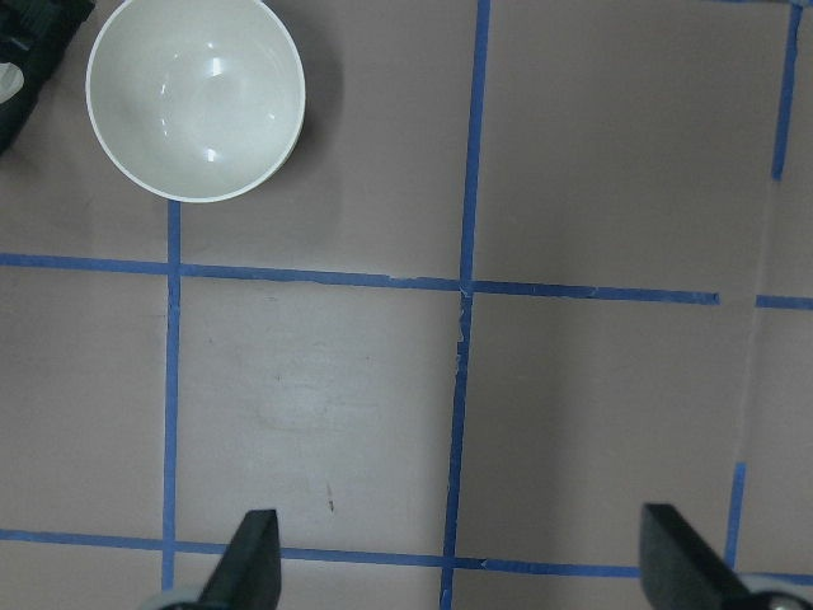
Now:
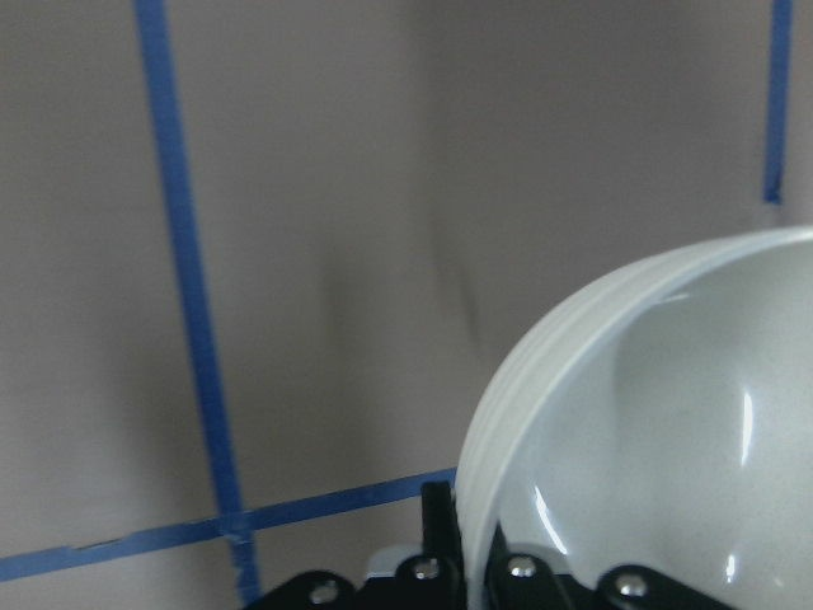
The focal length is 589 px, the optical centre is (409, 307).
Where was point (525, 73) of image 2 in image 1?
[656, 90]
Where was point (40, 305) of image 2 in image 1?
[411, 156]
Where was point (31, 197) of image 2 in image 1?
[422, 108]
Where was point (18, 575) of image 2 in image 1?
[363, 284]
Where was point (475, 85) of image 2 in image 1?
[630, 92]
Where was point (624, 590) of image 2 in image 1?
on the gripper
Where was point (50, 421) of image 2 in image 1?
[399, 211]
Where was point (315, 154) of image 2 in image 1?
[548, 111]
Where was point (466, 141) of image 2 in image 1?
[621, 117]
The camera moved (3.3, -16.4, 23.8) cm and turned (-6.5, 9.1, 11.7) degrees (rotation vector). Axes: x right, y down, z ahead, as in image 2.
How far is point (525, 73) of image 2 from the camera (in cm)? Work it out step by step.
In image 1: (656, 90)
Lens distortion: small
With the camera's turn undone = (656, 90) rotated by (6.5, -9.1, -11.7) degrees = (507, -14)
Parallax in y = -14 - 73 = -87 px
Pixels from centre = -14 - 307 = -321 px
Depth = (focal length * move down - pixels from centre * move ahead) / parallax = (589 * (-16.4) - (-321) * 23.8) / (-87) = (-9659.6 - (-7639.8)) / (-87) = -2019.8 / (-87) = 23.2 cm
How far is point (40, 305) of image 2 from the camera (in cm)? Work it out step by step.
In image 1: (411, 156)
Lens distortion: small
With the camera's turn undone = (411, 156) rotated by (6.5, -9.1, -11.7) degrees = (276, 92)
Parallax in x = 276 - 40 = 236 px
Pixels from centre = 276 - 409 = -133 px
Depth = (focal length * move right - pixels from centre * move ahead) / parallax = (589 * 3.3 - (-133) * 23.8) / 236 = (1943.7 - (-3165.4)) / 236 = 5109.1 / 236 = 21.6 cm
